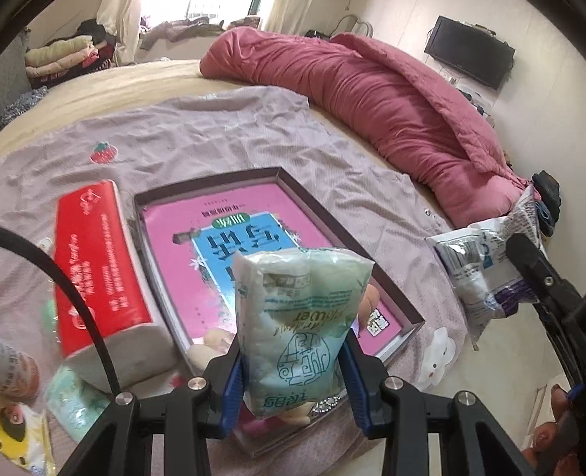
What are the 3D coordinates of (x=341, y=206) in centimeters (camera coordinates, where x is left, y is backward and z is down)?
(-7.8, -40.1, -5.1)

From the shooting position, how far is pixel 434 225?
0.437 meters

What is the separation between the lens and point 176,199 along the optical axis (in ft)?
1.016

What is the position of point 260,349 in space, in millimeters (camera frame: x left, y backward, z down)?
(12, -86, 41)

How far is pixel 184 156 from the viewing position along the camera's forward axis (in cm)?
39.8

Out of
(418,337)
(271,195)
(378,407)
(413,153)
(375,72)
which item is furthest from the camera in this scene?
(375,72)

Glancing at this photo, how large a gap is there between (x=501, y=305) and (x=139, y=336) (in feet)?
0.723

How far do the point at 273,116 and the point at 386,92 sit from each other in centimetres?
32.5

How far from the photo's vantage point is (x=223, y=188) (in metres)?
0.350

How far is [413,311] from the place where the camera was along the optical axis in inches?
10.07

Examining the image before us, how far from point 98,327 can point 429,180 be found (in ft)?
2.101

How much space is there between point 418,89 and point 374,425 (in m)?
0.718

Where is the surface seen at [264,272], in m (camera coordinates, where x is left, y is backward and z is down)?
(0.009, -0.084, 0.011)

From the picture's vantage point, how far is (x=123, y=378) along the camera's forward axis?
0.456 feet

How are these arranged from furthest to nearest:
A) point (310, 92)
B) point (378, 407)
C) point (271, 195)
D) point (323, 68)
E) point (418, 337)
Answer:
1. point (310, 92)
2. point (323, 68)
3. point (271, 195)
4. point (418, 337)
5. point (378, 407)

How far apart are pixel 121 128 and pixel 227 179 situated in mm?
347

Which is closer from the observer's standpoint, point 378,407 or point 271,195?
point 378,407

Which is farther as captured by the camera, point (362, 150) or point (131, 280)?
point (362, 150)

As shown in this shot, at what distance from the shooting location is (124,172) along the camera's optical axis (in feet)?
1.051

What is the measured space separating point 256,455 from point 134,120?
25.46 inches

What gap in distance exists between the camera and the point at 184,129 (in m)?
0.462

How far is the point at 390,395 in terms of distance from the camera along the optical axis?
0.207 feet

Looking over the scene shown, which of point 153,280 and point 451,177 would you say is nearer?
point 153,280
